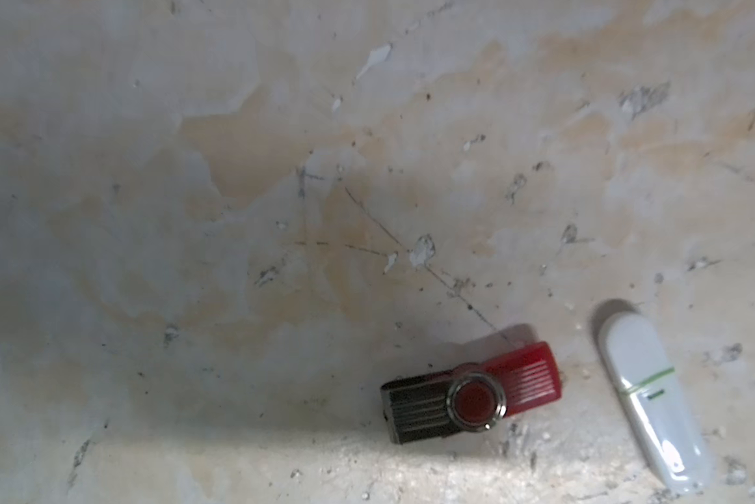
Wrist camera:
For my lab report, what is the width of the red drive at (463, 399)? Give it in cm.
Somewhere near 2.0 cm.
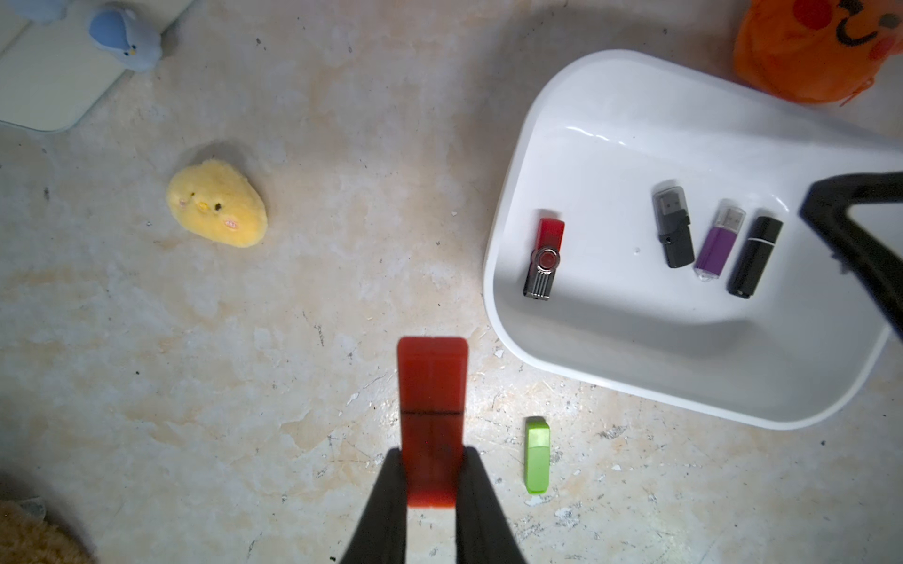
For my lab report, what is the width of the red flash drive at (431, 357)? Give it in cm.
Somewhere near 1.5 cm.
